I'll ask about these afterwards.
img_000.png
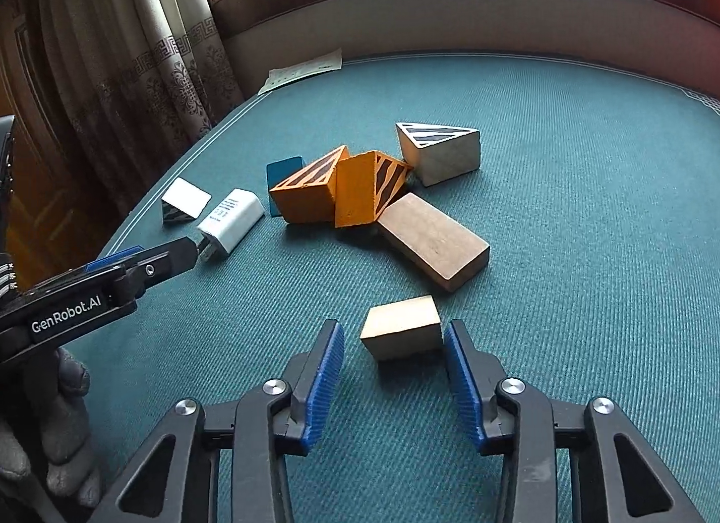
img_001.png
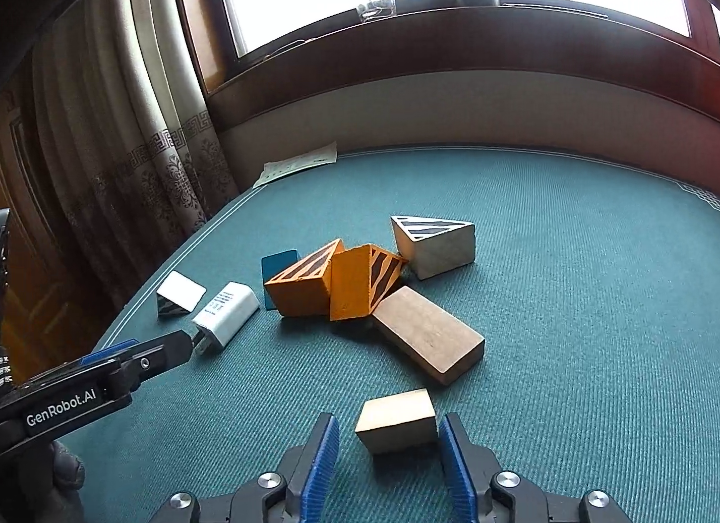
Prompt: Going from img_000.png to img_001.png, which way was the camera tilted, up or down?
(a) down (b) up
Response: b

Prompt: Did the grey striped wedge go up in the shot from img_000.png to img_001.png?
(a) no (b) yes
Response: a

